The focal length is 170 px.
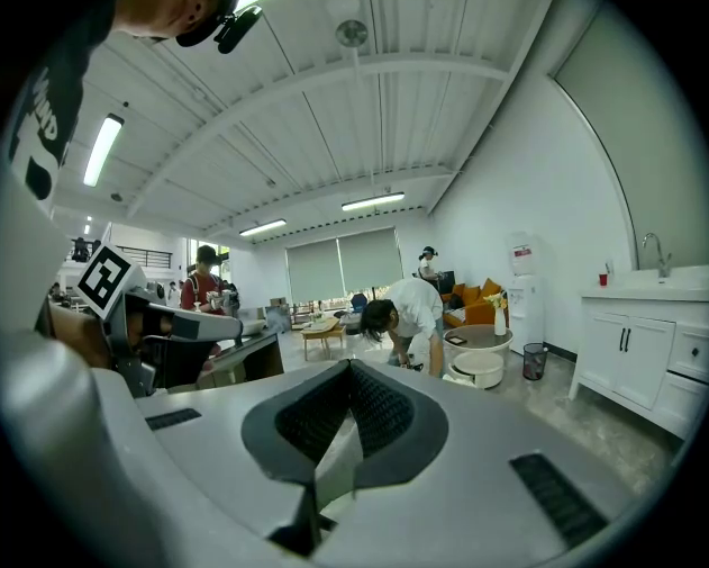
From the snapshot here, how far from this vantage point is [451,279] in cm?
346.1

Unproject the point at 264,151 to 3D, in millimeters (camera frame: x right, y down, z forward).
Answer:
(-1163, -1713, 1699)

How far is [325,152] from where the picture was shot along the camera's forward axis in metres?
1.966

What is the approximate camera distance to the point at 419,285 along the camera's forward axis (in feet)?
3.800

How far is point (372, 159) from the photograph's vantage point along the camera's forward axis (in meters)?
2.229

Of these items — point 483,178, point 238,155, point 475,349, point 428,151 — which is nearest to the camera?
point 475,349

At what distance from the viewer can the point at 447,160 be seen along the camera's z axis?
226.5cm

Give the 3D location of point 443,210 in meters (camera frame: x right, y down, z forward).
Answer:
(2.003, -1.637, 3.396)

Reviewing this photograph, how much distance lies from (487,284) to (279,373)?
292.3 centimetres

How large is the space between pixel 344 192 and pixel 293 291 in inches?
131.06

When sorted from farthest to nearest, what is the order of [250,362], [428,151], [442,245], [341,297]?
1. [341,297]
2. [442,245]
3. [428,151]
4. [250,362]

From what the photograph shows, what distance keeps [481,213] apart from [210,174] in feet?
13.454

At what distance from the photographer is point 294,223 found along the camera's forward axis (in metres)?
4.208

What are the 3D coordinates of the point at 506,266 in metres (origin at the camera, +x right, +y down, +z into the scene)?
(2.027, -0.229, 1.826)

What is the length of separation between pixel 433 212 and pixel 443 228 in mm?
675

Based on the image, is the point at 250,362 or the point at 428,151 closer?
the point at 250,362

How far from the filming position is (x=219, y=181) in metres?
1.970

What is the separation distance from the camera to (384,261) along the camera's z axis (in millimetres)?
4563

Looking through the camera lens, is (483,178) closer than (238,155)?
No

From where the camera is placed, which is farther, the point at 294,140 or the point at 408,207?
the point at 408,207

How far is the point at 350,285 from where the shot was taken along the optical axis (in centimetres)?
473.2

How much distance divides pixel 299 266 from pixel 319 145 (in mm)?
3535

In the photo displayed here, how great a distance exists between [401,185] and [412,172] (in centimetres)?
57.9
